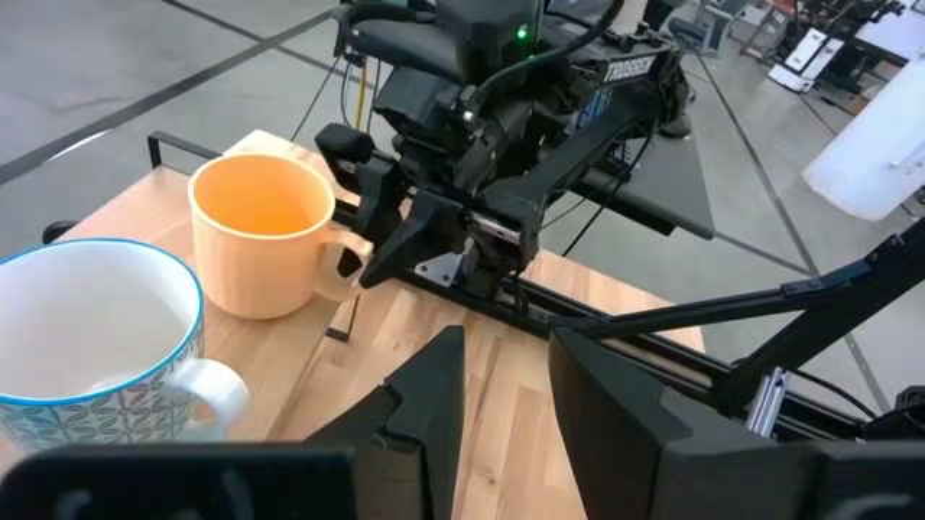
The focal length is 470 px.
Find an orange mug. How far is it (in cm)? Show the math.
Pixel: (262, 197)
Edges: (272, 156), (290, 311)
Apparent size = √((290 - 272)² + (311 - 156)²) = 156 px
Actual size ≈ 10.9 cm
Depth = focal length × actual size / apparent size = 470 × 10.9 / 156 = 32.8 cm
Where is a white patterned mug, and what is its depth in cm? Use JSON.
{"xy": [133, 283], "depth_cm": 22.2}
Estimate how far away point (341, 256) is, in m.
0.323
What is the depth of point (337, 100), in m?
2.571
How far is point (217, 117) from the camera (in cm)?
212.9
